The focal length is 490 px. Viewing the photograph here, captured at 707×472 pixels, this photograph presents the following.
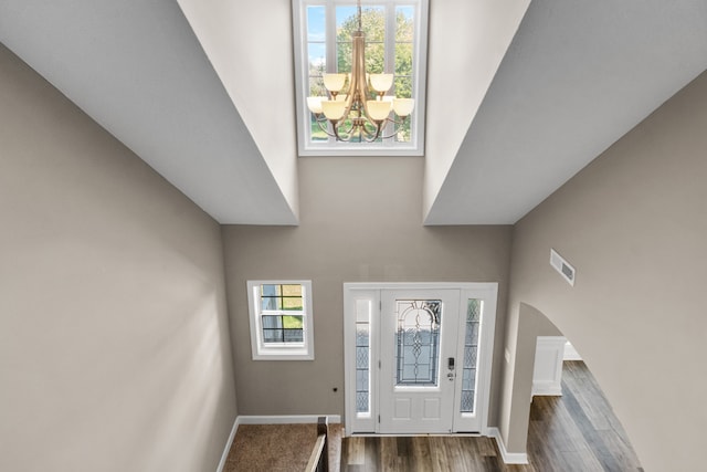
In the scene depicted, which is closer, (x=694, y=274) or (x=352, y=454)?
(x=694, y=274)

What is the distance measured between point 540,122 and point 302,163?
2584mm

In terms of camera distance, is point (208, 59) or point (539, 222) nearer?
point (208, 59)

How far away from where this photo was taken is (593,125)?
9.49 ft

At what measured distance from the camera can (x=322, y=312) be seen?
543cm

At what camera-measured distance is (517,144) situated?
3.10 metres

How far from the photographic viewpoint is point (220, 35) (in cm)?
234

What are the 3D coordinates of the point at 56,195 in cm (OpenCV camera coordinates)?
(-155, -21, 254)

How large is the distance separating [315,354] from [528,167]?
3.25 m

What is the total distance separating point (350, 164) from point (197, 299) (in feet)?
6.44

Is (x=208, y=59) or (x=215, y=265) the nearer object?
(x=208, y=59)

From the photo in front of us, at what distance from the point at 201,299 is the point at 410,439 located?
3.10m

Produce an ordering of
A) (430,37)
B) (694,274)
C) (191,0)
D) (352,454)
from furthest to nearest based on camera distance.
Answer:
(352,454) > (430,37) > (694,274) > (191,0)

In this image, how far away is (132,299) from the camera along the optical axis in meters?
3.28

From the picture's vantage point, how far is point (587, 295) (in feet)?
11.7

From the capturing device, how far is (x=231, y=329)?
18.0ft

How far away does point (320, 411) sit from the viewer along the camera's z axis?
19.2 ft

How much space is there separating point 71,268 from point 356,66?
6.60ft

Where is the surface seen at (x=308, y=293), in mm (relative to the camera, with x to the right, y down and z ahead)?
(-493, 633, 5359)

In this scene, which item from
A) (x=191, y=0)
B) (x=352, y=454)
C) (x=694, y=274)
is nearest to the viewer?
(x=191, y=0)

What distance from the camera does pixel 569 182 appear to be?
3797 millimetres

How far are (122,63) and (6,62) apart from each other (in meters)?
0.55

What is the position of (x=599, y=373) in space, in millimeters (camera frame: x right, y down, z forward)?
(1738, 969, 3439)
